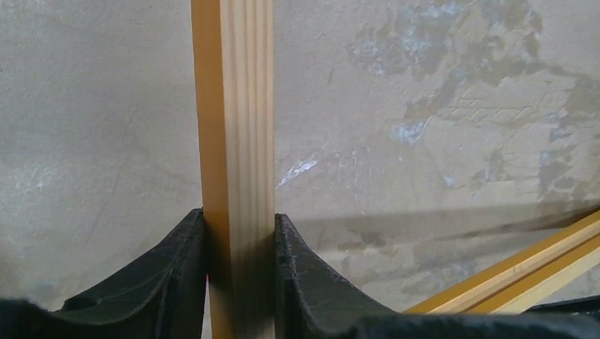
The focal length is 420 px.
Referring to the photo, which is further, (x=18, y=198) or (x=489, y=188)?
(x=489, y=188)

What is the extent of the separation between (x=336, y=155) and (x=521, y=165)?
0.445 ft

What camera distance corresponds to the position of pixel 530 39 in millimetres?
258

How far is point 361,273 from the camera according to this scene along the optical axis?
0.902ft

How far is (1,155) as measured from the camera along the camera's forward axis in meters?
0.18

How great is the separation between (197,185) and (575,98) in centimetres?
25.0

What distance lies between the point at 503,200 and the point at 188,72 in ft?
0.74

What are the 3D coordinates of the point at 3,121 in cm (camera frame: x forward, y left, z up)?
(17.4, 13.1, 2.1)

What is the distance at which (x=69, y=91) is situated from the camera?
17.9 centimetres

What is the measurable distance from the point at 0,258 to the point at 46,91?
0.09 m

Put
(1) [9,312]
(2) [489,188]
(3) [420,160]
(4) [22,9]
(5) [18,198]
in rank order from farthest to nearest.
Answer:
(2) [489,188], (3) [420,160], (5) [18,198], (4) [22,9], (1) [9,312]

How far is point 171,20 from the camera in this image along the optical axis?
184 millimetres

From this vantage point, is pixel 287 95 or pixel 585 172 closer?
pixel 287 95

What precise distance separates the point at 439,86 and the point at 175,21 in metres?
0.15

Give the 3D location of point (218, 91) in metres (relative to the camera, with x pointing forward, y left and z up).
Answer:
(0.112, 0.022, 0.021)

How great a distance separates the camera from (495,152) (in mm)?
279

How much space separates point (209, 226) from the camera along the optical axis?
0.401 feet

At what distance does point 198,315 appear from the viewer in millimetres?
114

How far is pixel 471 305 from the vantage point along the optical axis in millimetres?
275

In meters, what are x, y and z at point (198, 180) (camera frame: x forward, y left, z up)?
(0.215, 0.053, -0.006)

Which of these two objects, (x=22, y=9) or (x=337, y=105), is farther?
(x=337, y=105)

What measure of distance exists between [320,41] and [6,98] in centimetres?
14.8

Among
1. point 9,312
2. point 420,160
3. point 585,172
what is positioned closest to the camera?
point 9,312
